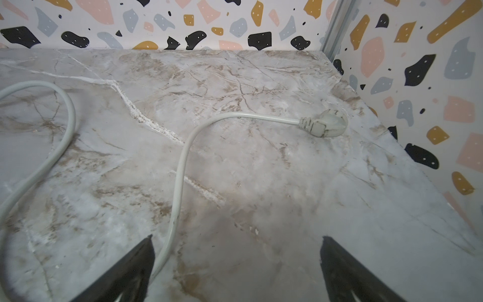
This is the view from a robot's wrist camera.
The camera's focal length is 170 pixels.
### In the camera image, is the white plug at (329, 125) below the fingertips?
No.

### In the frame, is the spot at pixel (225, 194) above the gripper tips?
Yes.

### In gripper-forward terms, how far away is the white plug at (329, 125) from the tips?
Still 0.134 m.

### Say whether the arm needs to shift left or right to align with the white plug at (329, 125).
Going by the photo, right.

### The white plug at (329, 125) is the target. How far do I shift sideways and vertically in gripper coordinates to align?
The gripper should go 0.109 m right and 0.021 m up.

